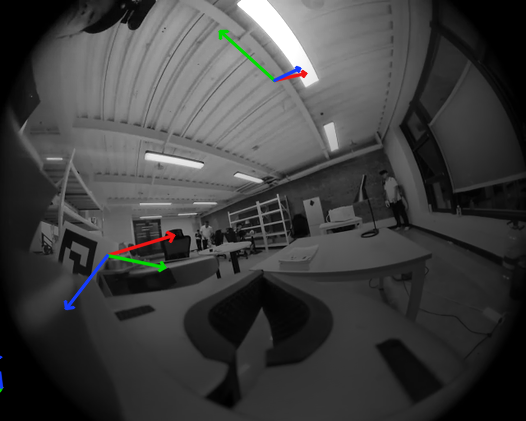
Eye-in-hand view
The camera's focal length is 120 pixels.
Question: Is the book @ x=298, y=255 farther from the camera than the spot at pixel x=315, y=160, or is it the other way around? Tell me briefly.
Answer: That's the spot at pixel x=315, y=160.

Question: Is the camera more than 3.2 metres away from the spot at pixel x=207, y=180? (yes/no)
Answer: Yes.

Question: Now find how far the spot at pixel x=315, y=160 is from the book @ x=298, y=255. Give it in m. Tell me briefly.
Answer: Estimated: 4.34 metres.

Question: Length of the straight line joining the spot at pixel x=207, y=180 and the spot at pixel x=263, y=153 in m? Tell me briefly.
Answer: I'd say 2.27 metres.

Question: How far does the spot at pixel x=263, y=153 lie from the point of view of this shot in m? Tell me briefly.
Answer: Close to 3.20 metres.

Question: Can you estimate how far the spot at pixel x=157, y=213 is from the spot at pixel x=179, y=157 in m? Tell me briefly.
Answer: About 4.60 metres apart.

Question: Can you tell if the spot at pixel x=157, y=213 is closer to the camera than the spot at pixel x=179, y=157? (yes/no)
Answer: No.

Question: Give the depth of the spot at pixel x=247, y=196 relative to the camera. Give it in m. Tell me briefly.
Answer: 6.00 metres, roughly.

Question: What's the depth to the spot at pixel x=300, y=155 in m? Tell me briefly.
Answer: 3.61 metres, roughly.

